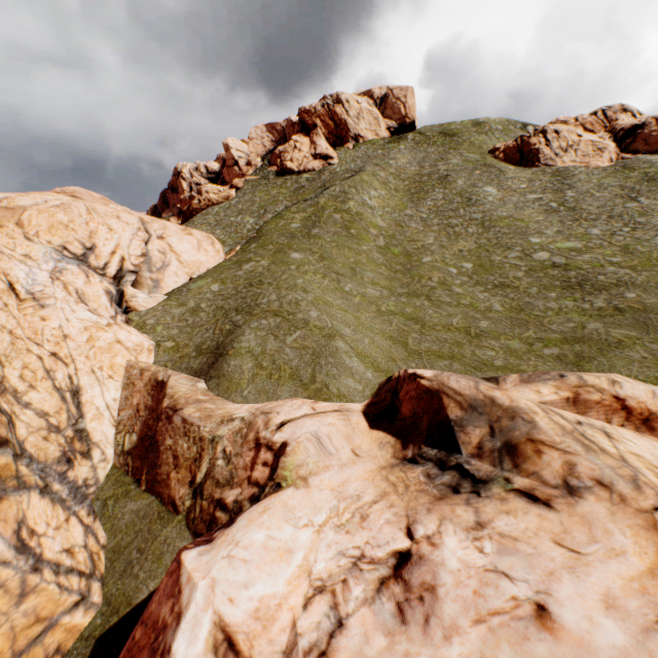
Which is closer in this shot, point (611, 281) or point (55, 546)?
point (55, 546)

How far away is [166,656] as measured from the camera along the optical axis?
19.7 feet

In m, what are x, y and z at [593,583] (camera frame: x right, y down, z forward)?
(4.97, 4.78, 6.18)

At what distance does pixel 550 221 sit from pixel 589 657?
3554cm

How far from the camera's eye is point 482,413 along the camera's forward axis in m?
11.5

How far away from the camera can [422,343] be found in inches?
778

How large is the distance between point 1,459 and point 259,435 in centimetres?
742

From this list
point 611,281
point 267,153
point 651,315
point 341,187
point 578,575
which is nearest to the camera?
point 578,575

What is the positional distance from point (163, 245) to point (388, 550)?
28.3 m

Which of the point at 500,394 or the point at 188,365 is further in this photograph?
the point at 188,365

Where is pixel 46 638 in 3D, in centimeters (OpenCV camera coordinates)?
(-772, 848, 900)

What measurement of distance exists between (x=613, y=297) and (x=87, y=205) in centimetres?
3471

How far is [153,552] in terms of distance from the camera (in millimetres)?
11047

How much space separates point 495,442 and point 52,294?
21029 millimetres

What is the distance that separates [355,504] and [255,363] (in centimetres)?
931

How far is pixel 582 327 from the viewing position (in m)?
18.7

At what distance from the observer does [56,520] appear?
10.5m

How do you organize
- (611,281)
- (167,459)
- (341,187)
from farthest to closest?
(341,187), (611,281), (167,459)

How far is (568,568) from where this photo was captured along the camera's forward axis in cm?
662

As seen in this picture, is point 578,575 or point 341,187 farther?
point 341,187

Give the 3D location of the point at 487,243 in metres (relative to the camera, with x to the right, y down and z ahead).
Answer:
(14.78, -7.99, 30.61)

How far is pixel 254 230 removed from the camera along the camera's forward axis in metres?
49.2

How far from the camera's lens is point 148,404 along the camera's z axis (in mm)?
16078
